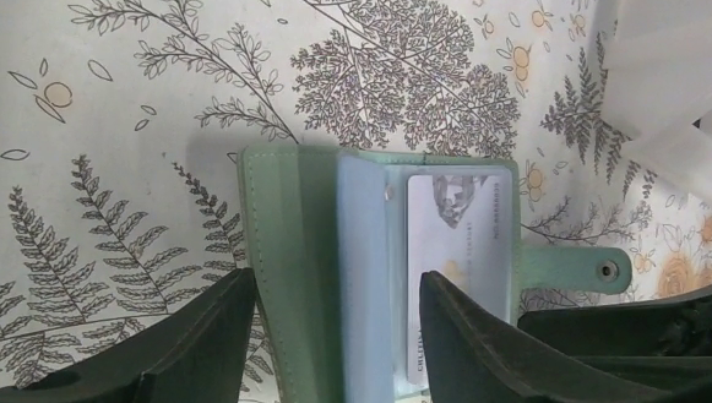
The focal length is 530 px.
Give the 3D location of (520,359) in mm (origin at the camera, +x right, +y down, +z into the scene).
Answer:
(26, 26, 85)

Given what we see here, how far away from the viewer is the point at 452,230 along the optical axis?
210 millimetres

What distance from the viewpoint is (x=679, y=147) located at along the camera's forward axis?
0.861 ft

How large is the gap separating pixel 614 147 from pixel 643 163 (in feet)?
0.12

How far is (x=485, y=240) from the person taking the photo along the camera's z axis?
0.730ft

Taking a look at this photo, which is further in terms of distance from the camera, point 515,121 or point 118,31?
point 515,121

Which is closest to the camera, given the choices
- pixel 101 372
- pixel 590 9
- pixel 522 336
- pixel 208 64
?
pixel 101 372

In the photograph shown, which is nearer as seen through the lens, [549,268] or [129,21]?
[129,21]

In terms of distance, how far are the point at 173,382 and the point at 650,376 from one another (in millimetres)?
151

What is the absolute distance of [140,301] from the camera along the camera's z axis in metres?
0.17

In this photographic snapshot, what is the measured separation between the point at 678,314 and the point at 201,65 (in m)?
0.22

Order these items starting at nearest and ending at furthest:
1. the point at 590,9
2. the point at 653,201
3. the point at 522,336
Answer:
the point at 522,336 < the point at 590,9 < the point at 653,201

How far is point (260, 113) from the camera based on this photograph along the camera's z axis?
188mm

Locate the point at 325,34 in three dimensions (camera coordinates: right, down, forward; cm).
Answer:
(-1.2, -6.3, 20.2)

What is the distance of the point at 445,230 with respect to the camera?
0.21 m

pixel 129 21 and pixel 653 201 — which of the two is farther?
pixel 653 201

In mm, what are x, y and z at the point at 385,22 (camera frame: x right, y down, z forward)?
(12, -73, 216)

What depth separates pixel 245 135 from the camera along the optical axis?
0.607ft

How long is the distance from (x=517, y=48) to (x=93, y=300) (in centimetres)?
21.4

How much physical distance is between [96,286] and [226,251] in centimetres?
4.2

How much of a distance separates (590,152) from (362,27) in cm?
15.4

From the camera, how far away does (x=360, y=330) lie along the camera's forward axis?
16.0 centimetres

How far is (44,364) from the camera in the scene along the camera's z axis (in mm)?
153
